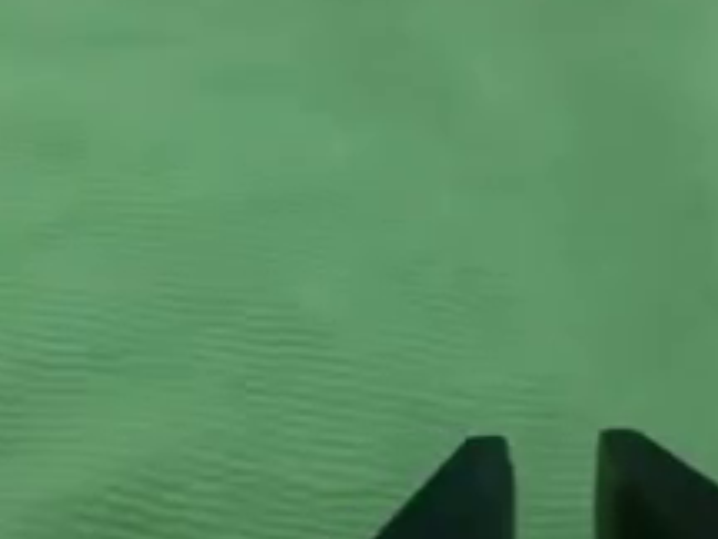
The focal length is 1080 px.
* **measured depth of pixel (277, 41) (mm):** 189
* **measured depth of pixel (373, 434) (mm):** 137
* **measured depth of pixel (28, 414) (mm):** 139
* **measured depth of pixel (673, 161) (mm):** 165
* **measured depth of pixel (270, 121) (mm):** 176
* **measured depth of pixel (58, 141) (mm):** 173
